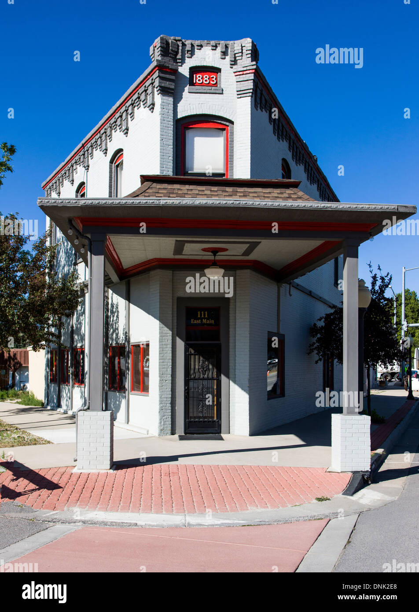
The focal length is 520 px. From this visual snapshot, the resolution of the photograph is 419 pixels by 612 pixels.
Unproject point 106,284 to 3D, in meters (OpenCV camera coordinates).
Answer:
(-3.03, -0.63, 15.12)

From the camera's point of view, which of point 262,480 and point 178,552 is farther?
point 262,480

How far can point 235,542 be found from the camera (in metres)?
5.46

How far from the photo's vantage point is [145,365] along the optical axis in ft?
41.6

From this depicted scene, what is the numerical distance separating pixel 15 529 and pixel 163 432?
6.05 m

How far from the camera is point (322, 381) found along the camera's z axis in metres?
20.0

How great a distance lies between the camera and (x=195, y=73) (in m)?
12.4

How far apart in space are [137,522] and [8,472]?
10.4ft

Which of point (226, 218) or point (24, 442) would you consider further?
point (24, 442)

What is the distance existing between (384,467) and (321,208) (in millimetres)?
5125

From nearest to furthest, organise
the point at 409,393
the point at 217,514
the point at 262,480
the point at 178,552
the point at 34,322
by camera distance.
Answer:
1. the point at 178,552
2. the point at 217,514
3. the point at 262,480
4. the point at 34,322
5. the point at 409,393

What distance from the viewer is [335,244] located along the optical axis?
952 cm

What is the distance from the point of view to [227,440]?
36.8ft

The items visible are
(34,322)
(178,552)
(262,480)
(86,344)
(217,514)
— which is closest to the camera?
(178,552)

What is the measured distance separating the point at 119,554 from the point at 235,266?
8029 millimetres

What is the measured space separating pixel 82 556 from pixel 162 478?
3.04 m

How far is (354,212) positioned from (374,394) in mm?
24698

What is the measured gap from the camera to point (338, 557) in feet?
16.7

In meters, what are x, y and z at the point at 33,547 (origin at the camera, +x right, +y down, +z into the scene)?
(-1.76, 2.42, 5.16)

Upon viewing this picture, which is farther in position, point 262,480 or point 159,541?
point 262,480

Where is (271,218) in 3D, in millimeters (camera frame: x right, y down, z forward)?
(1019, -1447, 8500)

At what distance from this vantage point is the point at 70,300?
14727mm
